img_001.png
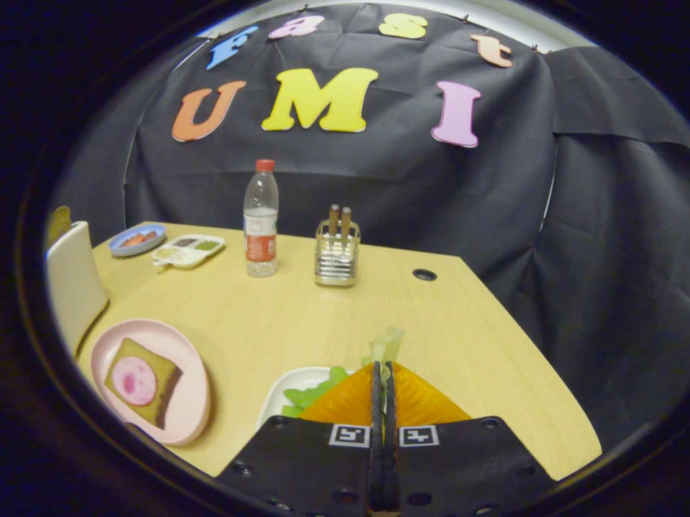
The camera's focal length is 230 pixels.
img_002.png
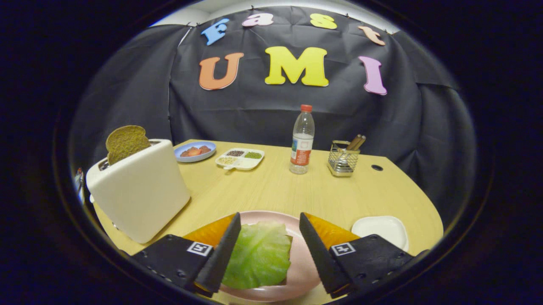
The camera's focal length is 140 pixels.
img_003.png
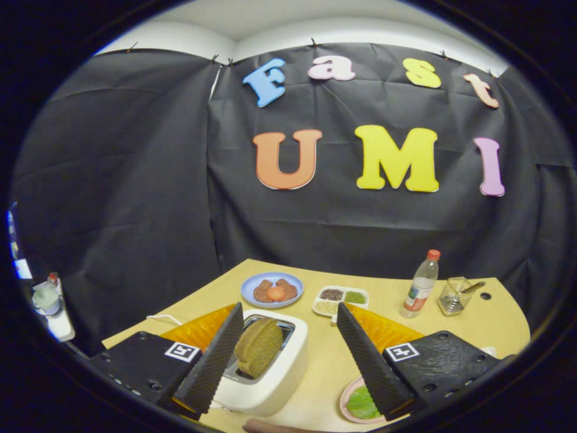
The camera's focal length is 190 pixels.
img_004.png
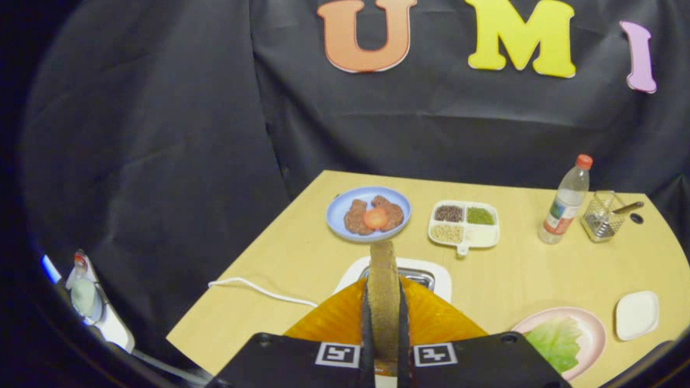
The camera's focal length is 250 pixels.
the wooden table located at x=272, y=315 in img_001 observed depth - 326mm
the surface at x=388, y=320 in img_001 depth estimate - 342mm
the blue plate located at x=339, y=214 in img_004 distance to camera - 611mm
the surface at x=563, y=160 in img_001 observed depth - 483mm
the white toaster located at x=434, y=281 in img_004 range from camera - 234mm
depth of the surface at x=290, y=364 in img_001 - 239mm
